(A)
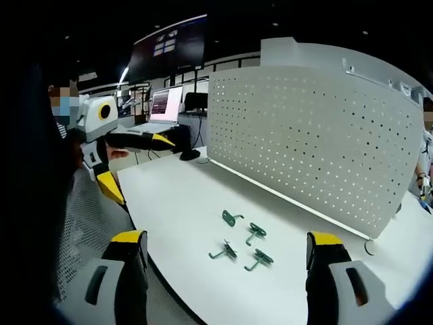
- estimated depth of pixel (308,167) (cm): 31.8
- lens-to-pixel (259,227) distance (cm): 29.7
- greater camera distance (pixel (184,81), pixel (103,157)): pixel (184,81)
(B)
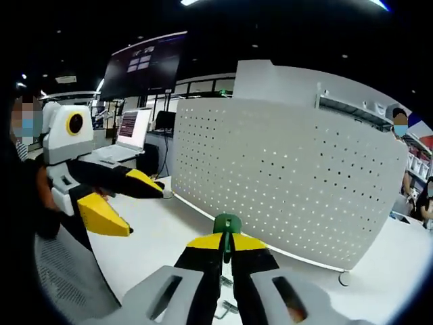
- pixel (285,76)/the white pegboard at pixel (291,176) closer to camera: white pegboard at pixel (291,176)
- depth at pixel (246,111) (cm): 32.6
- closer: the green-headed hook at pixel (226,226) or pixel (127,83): green-headed hook at pixel (226,226)
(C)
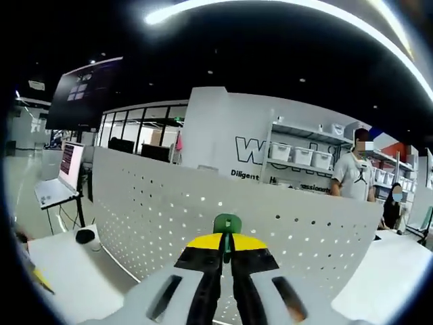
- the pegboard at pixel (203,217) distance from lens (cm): 19.3
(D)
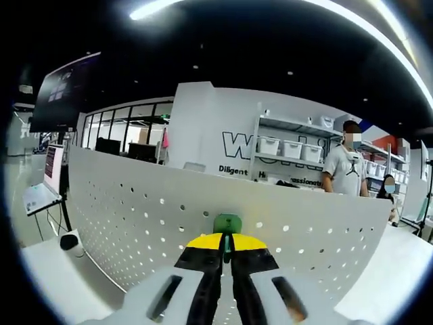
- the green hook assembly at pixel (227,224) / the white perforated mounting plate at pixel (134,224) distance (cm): 13.4
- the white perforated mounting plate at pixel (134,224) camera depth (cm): 15.5
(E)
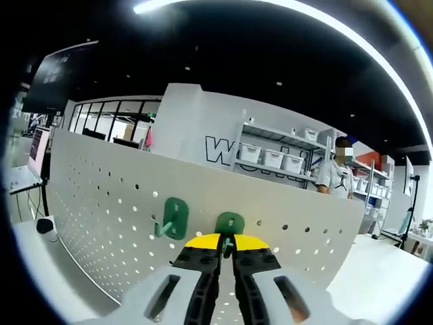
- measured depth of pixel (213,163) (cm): 247.0
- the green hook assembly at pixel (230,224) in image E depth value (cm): 11.7
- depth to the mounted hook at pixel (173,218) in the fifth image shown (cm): 12.3
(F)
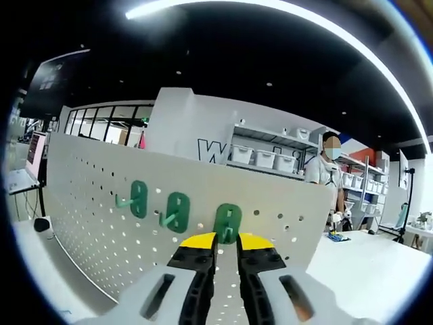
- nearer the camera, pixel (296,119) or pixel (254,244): pixel (254,244)
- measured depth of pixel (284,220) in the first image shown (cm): 31.3
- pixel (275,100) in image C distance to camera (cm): 236.3
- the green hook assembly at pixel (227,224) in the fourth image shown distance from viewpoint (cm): 11.5
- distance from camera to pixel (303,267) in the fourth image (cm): 11.0
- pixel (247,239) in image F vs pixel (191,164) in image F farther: pixel (191,164) in image F
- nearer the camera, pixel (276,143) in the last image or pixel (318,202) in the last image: pixel (318,202) in the last image
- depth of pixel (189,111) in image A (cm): 286.4
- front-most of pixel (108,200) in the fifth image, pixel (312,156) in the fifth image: pixel (108,200) in the fifth image
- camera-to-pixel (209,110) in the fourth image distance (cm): 248.5
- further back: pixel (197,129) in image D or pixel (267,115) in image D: pixel (197,129) in image D
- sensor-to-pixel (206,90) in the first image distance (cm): 444.2
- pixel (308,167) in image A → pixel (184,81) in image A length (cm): 615.9
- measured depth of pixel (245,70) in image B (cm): 242.5
